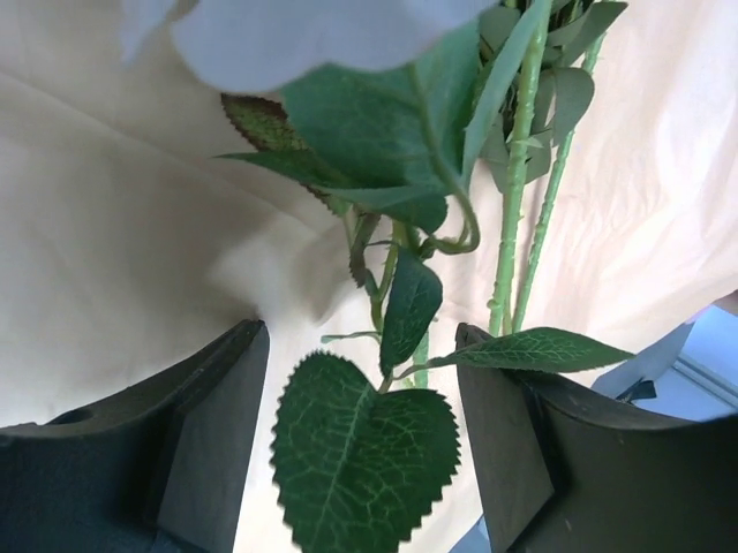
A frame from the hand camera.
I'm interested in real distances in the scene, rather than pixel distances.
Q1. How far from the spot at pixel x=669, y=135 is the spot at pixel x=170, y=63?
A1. Around 26.7 centimetres, point to point.

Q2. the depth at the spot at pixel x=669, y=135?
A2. It's about 25.3 centimetres away.

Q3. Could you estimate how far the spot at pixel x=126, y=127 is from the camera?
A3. It's about 9.6 centimetres away.

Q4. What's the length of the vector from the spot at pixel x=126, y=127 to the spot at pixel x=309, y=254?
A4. ~6.5 centimetres

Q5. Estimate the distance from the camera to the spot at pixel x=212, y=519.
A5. 9.7 centimetres from the camera.

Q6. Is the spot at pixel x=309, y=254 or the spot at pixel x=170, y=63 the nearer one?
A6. Going with the spot at pixel x=170, y=63.

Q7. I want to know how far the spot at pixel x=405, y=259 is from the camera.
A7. It's roughly 10.5 centimetres from the lens.

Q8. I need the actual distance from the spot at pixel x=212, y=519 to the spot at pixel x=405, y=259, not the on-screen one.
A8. About 7.1 centimetres, straight-line.

